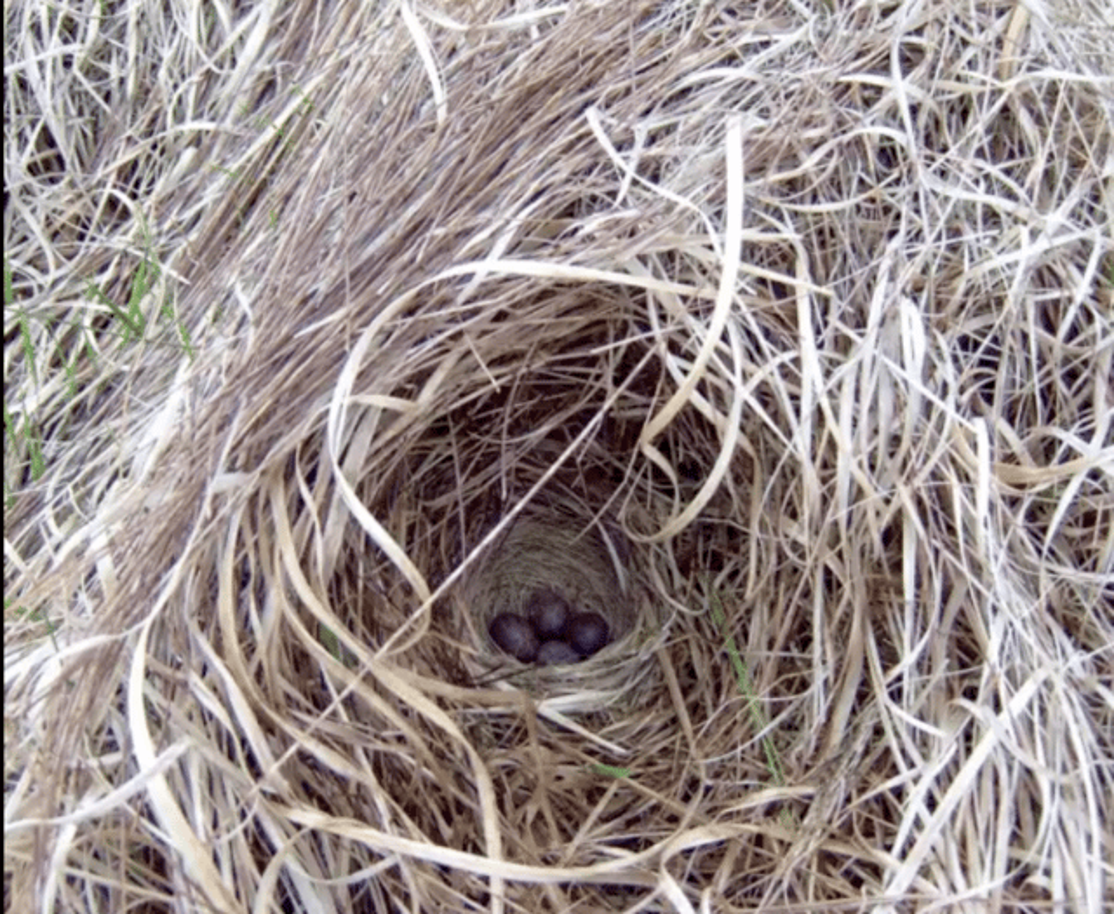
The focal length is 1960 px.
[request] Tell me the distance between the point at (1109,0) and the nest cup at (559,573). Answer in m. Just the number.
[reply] 0.269
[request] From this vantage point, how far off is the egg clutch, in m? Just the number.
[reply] 0.710
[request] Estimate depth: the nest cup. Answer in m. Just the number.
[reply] 0.703
